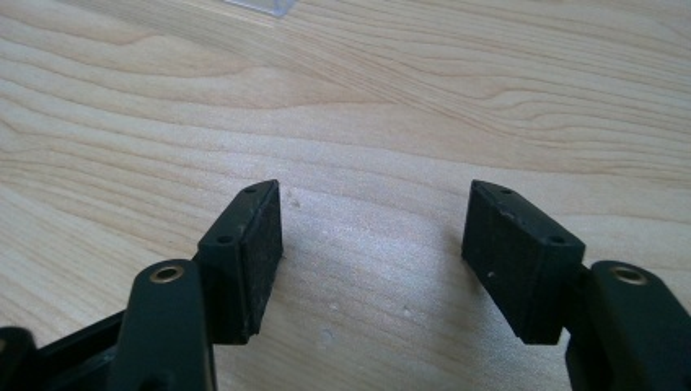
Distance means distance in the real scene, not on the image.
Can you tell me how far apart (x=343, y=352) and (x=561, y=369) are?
0.191 ft

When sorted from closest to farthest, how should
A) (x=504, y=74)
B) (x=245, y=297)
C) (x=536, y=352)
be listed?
(x=245, y=297)
(x=536, y=352)
(x=504, y=74)

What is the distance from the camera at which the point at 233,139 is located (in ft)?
0.428

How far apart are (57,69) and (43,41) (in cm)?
2.1

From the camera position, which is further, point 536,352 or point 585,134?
point 585,134

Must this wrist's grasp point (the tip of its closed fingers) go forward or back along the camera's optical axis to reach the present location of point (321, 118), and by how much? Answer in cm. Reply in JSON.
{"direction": "forward", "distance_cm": 2.3}

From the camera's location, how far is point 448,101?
140 mm

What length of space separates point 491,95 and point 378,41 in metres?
0.054

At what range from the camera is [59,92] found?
5.57 inches

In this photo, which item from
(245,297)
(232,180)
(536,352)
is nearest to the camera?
(245,297)

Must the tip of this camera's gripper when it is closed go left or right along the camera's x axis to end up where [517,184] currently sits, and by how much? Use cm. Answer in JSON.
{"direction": "right", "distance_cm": 5.1}

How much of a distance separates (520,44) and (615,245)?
0.310 feet

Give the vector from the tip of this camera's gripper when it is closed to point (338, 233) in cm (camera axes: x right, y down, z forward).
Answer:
(-1.1, 0.6, 0.0)

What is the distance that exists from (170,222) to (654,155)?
171 mm

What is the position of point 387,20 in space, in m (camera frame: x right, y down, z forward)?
(0.020, -0.081, 0.164)

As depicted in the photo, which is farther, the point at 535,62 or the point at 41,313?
the point at 535,62

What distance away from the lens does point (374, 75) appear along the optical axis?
5.77 inches

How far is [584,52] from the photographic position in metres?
0.154

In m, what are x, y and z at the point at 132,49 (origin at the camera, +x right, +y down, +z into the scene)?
(-0.093, -0.064, 0.154)

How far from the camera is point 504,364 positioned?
0.094 metres

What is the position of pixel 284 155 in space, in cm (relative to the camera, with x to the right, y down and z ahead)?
(-2.2, -1.4, 12.7)

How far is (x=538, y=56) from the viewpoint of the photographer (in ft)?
0.500

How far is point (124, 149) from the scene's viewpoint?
128 mm

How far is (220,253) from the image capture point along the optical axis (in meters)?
0.066

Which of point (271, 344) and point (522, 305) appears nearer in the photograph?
point (522, 305)

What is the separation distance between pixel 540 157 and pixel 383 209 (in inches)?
2.42

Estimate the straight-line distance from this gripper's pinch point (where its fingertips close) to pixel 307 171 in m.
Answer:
0.029
